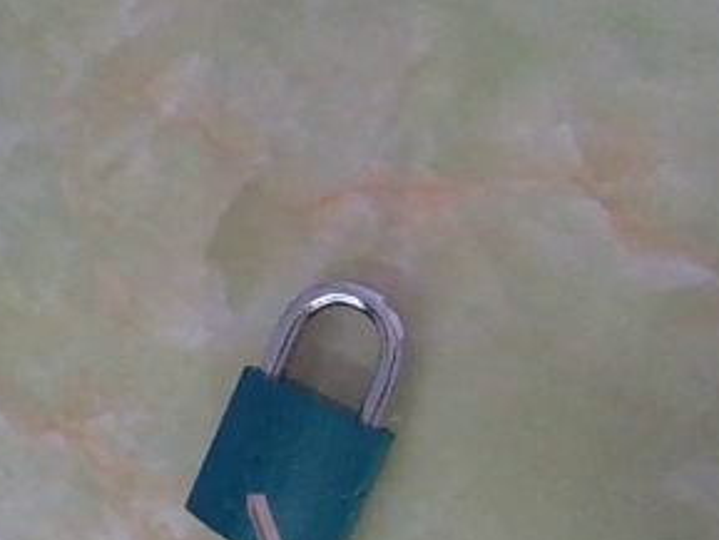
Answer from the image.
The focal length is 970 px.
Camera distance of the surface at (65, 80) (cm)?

17.5 centimeters.

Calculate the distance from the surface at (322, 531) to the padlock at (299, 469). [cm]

1.0 centimeters.

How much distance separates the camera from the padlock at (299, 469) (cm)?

13.7 centimeters.

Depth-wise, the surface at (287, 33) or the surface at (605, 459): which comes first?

The surface at (605, 459).

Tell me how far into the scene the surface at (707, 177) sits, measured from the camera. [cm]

13.4 centimeters.

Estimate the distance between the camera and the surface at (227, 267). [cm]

15.8 centimeters.

